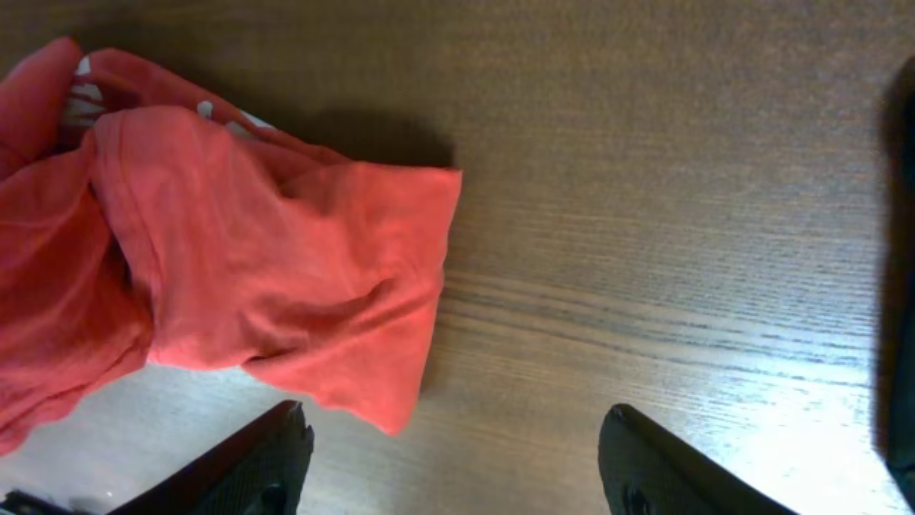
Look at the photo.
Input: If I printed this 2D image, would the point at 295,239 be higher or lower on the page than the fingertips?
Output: Higher
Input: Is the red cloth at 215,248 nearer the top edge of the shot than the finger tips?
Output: Yes
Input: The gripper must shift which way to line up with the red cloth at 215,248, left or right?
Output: Left
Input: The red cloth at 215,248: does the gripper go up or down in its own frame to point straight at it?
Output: Down
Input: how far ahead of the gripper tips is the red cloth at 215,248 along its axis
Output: 14.3 cm
